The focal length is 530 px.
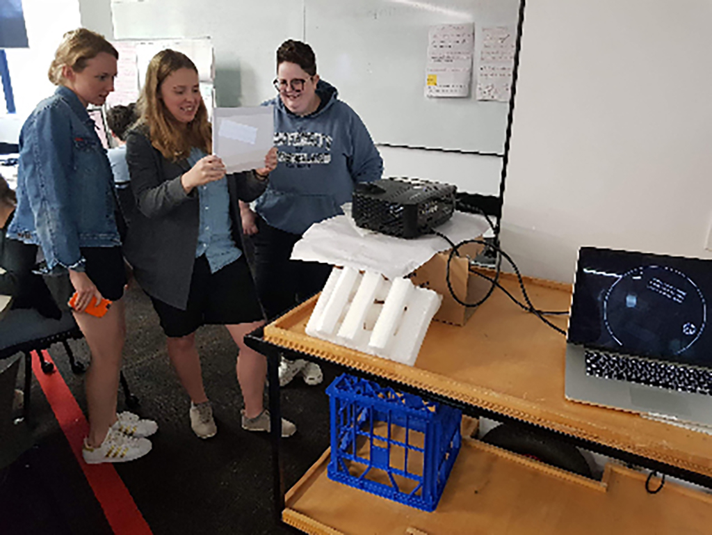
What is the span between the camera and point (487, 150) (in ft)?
9.86

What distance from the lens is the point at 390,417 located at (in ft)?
4.64

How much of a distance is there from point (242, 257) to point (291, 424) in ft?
2.43

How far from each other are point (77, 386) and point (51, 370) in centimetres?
22

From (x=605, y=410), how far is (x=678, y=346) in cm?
26

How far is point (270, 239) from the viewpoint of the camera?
2.11m

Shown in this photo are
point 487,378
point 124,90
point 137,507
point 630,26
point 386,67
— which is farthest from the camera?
point 124,90

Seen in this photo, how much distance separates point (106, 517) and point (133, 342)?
127 centimetres

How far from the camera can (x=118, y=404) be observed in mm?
2303

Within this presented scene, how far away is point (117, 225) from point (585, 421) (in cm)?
146

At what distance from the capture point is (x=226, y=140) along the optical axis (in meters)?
1.48

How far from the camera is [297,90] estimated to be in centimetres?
196

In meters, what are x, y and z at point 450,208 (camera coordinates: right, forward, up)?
(0.24, 1.35, 0.15)

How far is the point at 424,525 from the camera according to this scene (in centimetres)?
139

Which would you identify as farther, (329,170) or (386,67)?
(386,67)

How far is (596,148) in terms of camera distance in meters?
1.40

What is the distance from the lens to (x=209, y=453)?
2.00m

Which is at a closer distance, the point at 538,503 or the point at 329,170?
the point at 538,503

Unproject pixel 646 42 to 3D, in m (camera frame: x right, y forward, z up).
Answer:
(0.70, 1.28, 0.54)

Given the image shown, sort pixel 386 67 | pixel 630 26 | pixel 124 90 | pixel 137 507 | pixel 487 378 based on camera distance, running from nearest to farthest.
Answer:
pixel 487 378, pixel 630 26, pixel 137 507, pixel 386 67, pixel 124 90

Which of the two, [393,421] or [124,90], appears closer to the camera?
[393,421]

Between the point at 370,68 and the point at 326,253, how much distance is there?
2.34m

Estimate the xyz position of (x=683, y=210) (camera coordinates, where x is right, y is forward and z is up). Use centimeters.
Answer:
(83, 135, 14)
